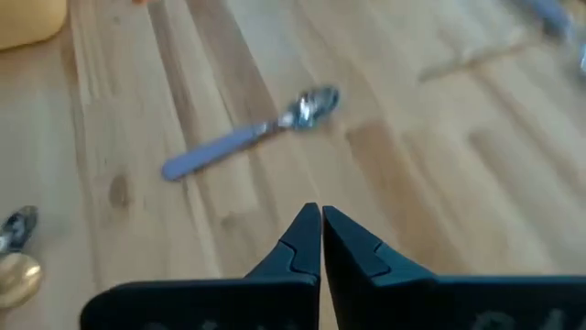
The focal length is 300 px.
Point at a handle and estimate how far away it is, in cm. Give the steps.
Position in the image: (212, 151)
Edge pixels: (162, 174), (265, 128)
Apparent size = sqrt((265 - 162)^2 + (174 - 128)^2) = 113 px
Actual size: about 9.6 cm
Distance = focal length * actual size / apparent size = 300 * 9.6 / 113 = 25.5 cm
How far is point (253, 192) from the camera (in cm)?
24.4
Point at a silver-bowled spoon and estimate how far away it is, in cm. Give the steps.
Position in the image: (314, 104)
Edge pixels: (168, 180), (339, 94)
Apparent size = sqrt((339 - 168)^2 + (180 - 94)^2) = 191 px
Actual size: about 16.5 cm
Distance = focal length * actual size / apparent size = 300 * 16.5 / 191 = 25.9 cm
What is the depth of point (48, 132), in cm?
28.4
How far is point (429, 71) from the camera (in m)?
0.27
